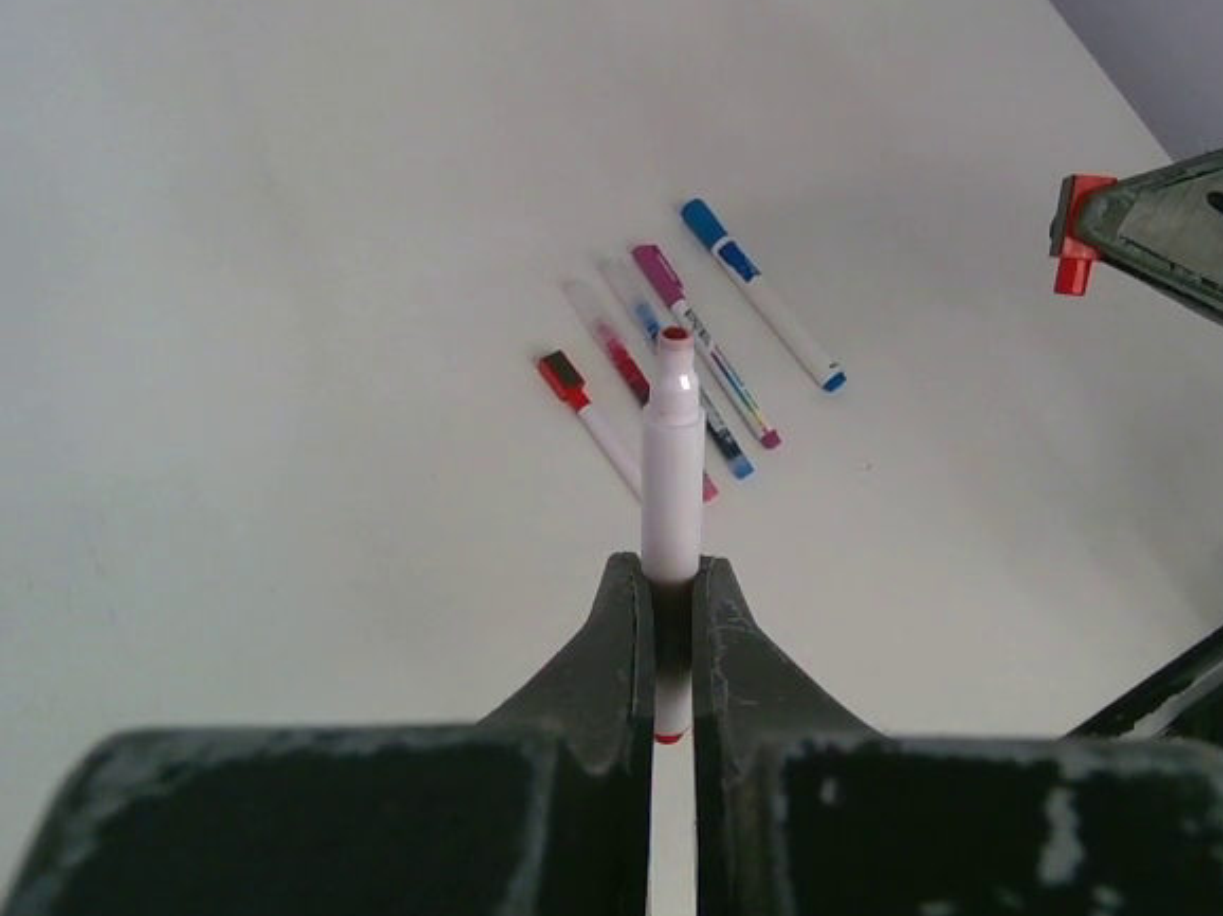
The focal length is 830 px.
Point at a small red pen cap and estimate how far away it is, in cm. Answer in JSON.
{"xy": [557, 369], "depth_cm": 42.3}
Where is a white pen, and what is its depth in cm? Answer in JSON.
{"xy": [673, 419], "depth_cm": 11.2}
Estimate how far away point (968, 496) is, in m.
0.48
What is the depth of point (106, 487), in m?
0.35
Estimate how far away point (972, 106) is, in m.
0.64
